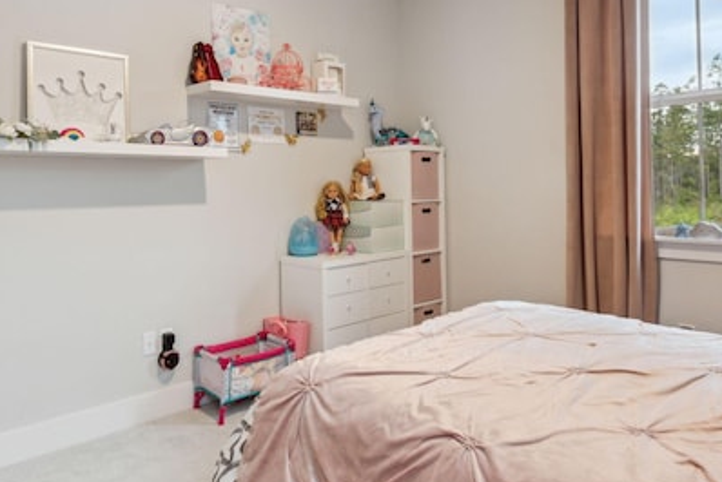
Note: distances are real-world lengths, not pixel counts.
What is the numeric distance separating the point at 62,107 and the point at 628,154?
275 centimetres

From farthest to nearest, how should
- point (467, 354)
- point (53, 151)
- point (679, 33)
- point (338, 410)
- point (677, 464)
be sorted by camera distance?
point (679, 33)
point (53, 151)
point (467, 354)
point (338, 410)
point (677, 464)

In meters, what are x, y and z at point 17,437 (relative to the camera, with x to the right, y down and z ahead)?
(-1.49, 0.84, 2.37)

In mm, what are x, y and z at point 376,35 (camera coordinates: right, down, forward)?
(103, -1483, 3933)

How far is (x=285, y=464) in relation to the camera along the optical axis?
155 centimetres

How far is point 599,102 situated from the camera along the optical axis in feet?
10.0

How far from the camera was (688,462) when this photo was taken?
1152 millimetres

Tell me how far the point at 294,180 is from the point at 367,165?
533 mm

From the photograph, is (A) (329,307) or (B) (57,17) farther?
(A) (329,307)

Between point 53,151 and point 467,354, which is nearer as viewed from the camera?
point 467,354

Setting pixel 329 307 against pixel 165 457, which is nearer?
pixel 165 457

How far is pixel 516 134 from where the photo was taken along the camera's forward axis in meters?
3.51

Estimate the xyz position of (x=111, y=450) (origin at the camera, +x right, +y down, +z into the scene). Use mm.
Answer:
(-1118, 928, 2493)

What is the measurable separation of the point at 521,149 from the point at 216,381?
223 centimetres

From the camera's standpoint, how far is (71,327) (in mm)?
2525

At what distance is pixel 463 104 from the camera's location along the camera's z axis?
3.75 metres

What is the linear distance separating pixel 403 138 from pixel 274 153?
0.96 metres

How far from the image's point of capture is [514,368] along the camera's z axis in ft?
5.52

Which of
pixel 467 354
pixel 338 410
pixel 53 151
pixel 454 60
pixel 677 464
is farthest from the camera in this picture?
pixel 454 60

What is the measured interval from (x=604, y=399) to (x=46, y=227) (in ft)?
7.44

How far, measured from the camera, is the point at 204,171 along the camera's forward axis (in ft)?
9.76

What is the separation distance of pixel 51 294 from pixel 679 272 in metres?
3.04

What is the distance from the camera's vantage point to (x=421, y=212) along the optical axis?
12.3 feet
